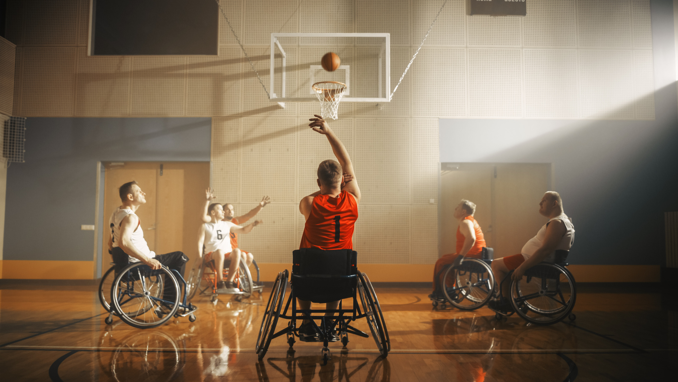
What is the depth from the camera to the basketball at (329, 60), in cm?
465.2
